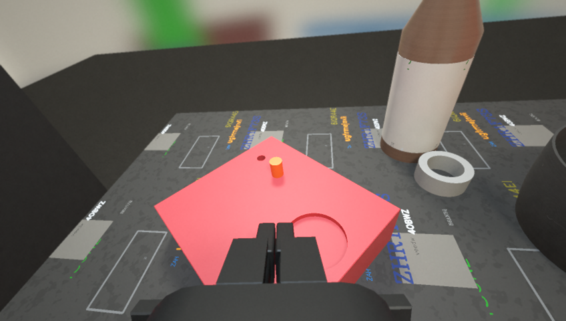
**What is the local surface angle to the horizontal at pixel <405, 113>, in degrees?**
90°

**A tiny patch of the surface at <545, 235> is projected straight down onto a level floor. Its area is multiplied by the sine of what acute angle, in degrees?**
9°

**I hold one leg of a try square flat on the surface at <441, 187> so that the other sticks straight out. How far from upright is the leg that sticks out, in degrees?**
90°

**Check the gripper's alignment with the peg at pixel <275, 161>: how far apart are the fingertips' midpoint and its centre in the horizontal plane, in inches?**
3 inches

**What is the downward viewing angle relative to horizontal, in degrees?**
40°

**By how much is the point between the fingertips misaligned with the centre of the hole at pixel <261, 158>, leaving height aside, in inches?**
4 inches

